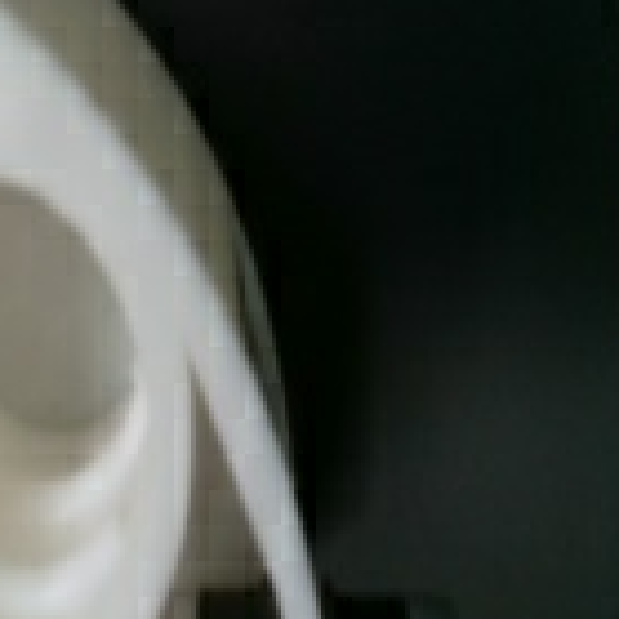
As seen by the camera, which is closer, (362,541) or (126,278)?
(126,278)

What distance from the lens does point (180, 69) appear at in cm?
8.0

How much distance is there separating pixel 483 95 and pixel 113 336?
47mm

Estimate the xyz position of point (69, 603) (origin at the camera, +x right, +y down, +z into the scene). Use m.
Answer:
(-0.022, 0.015, 0.064)

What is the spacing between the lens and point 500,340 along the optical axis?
95 millimetres

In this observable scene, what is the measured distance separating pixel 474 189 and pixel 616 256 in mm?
20

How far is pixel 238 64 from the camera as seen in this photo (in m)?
0.082

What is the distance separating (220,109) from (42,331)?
0.083 ft

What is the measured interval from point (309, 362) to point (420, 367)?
0.015 metres

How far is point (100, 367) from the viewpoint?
0.081 m

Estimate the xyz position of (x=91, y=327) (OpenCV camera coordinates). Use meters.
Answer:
(-0.025, 0.001, 0.080)

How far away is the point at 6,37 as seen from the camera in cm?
4.6

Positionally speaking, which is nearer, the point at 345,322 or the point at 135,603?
the point at 135,603

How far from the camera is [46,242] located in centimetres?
7.7

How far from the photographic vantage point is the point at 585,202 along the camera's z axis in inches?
3.65

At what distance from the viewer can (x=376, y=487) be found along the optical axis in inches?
3.82

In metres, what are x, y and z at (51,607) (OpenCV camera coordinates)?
(-0.024, 0.016, 0.064)

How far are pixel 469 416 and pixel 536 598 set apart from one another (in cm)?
2.0

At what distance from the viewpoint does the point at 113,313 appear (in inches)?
3.15
